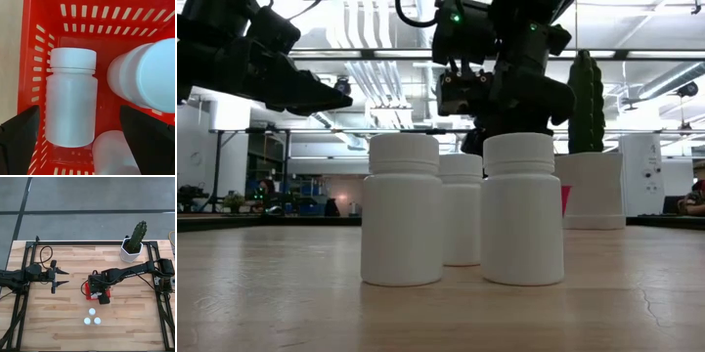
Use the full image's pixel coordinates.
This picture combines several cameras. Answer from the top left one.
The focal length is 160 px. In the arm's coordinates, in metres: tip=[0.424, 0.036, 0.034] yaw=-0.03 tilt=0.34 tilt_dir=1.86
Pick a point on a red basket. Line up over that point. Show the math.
Red basket: at (118, 24)
Spot straight below the gripper: (84, 103)
Error right in the image ≈ 0.026 m
Error up in the image ≈ 0.067 m
Image right, in the arm's axes = (cos(yaw), sin(yaw)) = (cos(-0.03), sin(-0.03)) = (1.000, -0.030)
Image up, in the arm's axes = (-sin(yaw), cos(yaw)) = (0.030, 1.000)
Move = error right × image right + error up × image up = 0.026 × (1.000, -0.030) + 0.067 × (0.030, 1.000) = (0.028, 0.066) m
New position = tip + move = (0.424, 0.036) + (0.028, 0.066) = (0.452, 0.102) m
Distance to move = √(0.028² + 0.066²) = 0.072 m
Lined up before moving (within 0.02 m)? 0.072 ≥ 0.02, so no
